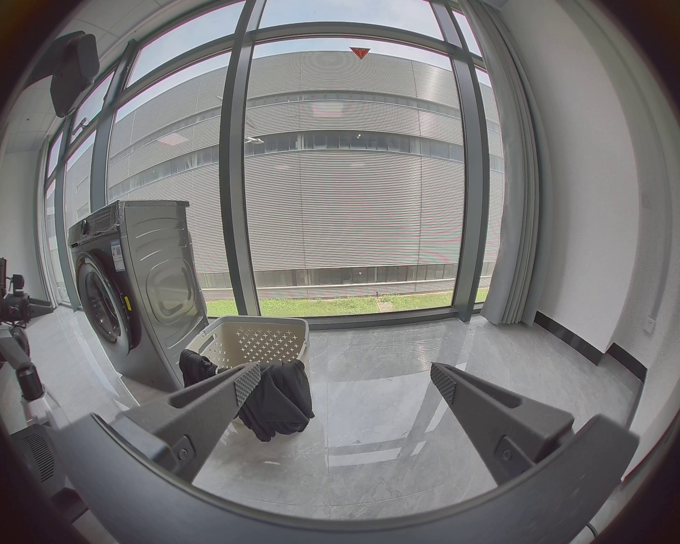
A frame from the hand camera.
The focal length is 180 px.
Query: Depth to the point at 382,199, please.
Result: 1011 mm.
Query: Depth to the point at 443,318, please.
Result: 1188 mm.
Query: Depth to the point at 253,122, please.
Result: 808 mm.
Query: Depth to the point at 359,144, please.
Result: 905 mm.
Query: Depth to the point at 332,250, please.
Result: 1080 mm.
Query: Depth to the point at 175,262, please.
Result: 626 mm.
